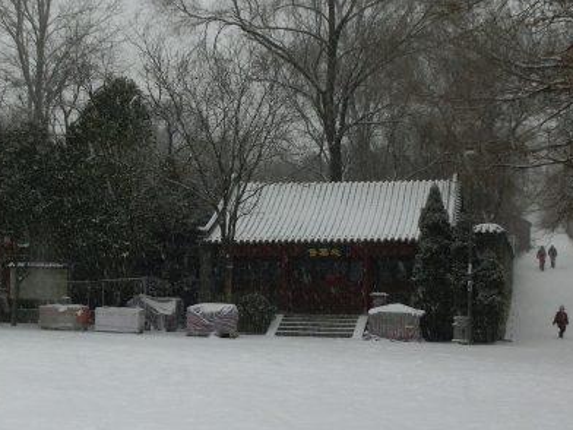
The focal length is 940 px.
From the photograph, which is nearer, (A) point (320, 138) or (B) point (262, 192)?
(B) point (262, 192)

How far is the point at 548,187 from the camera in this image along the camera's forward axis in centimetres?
2555

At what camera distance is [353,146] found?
4817cm

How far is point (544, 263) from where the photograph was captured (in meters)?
61.4

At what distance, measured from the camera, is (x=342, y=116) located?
3936 cm

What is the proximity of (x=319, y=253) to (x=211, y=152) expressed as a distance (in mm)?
5512

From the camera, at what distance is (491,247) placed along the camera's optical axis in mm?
31871

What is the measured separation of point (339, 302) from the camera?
32006 mm

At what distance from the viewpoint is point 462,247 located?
29250mm

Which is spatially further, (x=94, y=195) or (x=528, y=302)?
(x=528, y=302)

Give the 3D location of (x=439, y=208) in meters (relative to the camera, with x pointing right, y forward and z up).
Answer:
(4.64, 29.63, 0.18)

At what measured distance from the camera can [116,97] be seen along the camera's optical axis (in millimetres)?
31124

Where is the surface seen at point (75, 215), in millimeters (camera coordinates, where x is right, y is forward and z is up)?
(-6690, 29353, -24)

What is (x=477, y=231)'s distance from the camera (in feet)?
105

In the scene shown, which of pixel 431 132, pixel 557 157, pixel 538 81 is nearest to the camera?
pixel 538 81

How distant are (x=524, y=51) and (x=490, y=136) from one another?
4667mm

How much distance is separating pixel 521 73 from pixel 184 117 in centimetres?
1788

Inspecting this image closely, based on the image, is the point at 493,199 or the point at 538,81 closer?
the point at 538,81

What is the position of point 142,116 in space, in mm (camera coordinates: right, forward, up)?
(-4871, 31578, 3319)

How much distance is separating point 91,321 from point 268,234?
22.6ft

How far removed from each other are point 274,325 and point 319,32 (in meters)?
14.6

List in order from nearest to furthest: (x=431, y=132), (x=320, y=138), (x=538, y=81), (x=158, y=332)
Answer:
(x=538, y=81) → (x=158, y=332) → (x=431, y=132) → (x=320, y=138)

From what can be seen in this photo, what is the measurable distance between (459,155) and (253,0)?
17.3 meters
